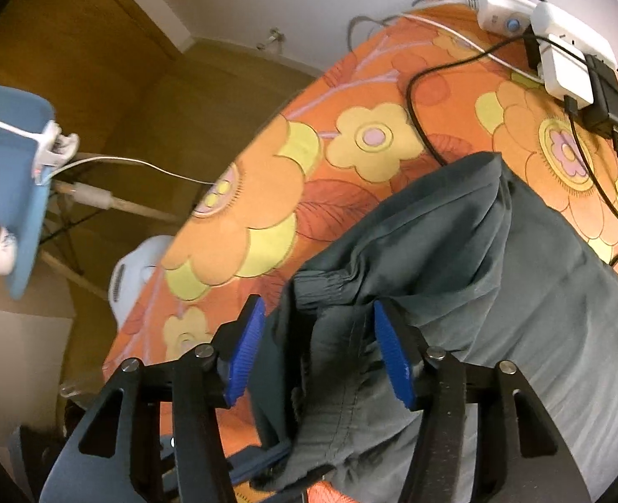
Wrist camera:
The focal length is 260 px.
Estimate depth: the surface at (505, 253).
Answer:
112mm
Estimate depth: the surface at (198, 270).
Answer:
170mm
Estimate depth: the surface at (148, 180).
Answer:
692mm
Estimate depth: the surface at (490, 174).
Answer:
107mm
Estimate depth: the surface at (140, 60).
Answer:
716mm
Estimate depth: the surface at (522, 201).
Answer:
114mm
